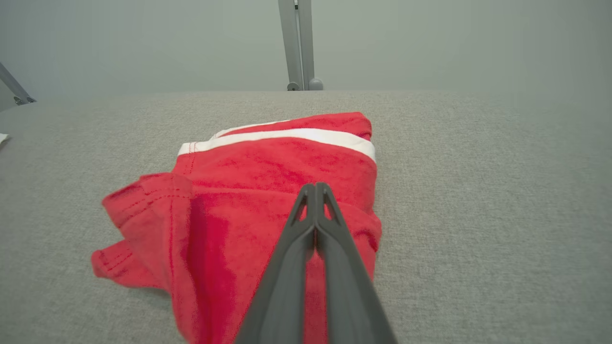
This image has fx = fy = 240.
Looking at this photo, what's the depth of the spot at pixel (530, 165), in cm? 21.4
Looking at this photo, what's the depth of the grey post near (299, 47), in cm? 61.1
Looking at this photo, what's the depth of the folded red garment near (268, 182), in cm? 15.7
Looking at this photo, what's the depth of the spot at pixel (73, 271), in cm? 16.7
